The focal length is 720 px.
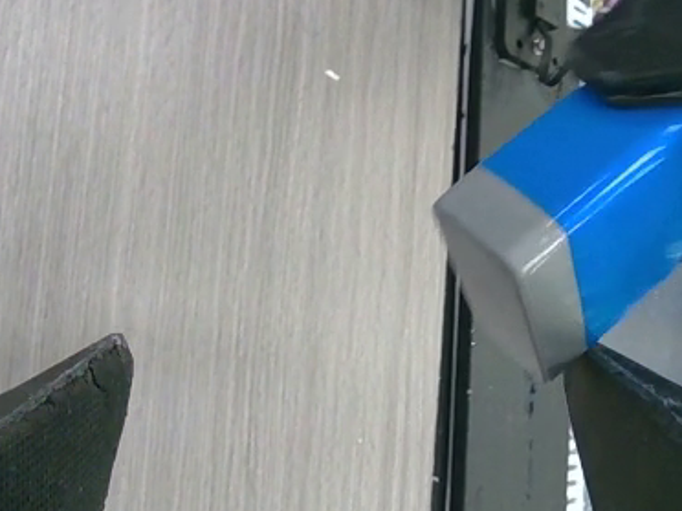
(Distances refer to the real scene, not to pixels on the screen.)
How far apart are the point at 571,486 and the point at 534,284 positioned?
43.5 centimetres

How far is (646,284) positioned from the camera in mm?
130

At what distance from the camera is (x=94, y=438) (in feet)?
0.43

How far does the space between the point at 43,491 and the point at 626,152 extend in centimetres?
10.1

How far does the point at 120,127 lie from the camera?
12.06 inches

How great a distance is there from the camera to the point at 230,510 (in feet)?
1.08

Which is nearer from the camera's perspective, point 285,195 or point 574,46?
point 574,46

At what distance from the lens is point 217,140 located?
1.103ft

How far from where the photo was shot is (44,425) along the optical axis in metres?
0.11

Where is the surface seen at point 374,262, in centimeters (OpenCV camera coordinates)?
(1.9, 0.4, 39.4)

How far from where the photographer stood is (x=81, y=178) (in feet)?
0.97

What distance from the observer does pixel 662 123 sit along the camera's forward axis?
0.11 meters

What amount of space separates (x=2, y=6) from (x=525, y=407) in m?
0.37

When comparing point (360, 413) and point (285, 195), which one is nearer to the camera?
point (285, 195)

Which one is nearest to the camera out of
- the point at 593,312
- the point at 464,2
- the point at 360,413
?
the point at 593,312

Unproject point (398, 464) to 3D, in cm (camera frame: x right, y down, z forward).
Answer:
(3.2, 11.6, 39.7)

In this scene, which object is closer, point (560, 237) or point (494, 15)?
point (560, 237)

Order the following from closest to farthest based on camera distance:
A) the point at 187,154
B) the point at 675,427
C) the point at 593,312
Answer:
the point at 675,427 → the point at 593,312 → the point at 187,154

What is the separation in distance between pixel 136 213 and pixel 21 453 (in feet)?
0.71

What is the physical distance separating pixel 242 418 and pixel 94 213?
115 mm

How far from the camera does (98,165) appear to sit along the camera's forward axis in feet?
0.98

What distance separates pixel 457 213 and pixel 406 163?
30.4cm

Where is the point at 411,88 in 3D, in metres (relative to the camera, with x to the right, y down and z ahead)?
(0.041, -0.097, 0.420)
